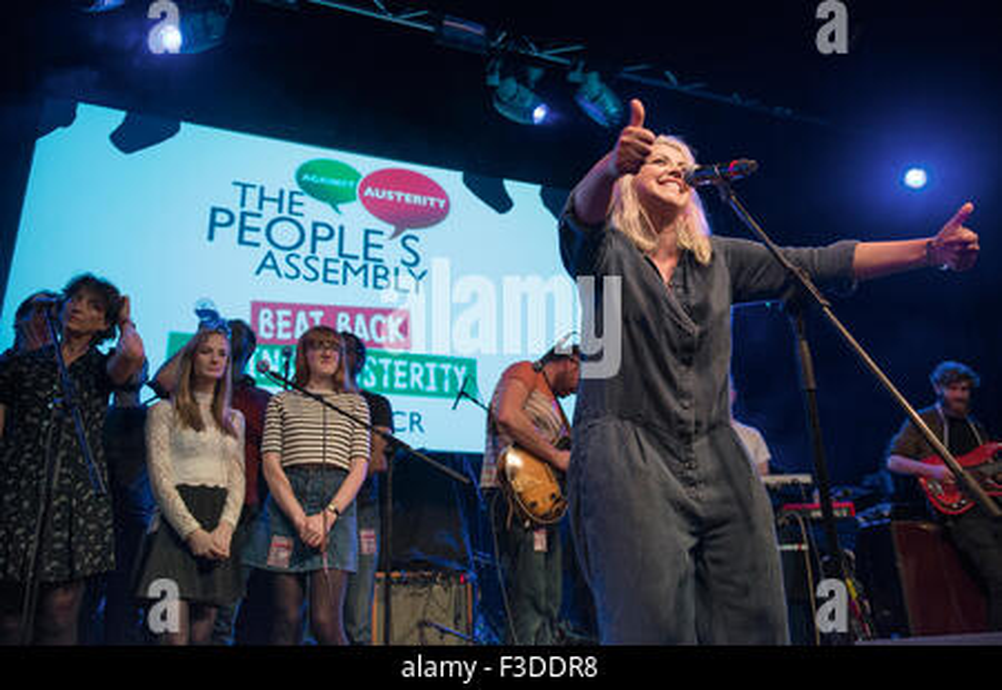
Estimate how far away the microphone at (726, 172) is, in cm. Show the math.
Edges: (685, 178), (758, 167)
True size parallel to the image plane ≈ 20.3 cm
Size in pixels = √((758 - 685)² + (178 - 167)²) = 74 px
Focal length ≈ 800 px
Depth = focal length · true size / size in pixels = 800 · 20.3 / 74 = 219.5 cm
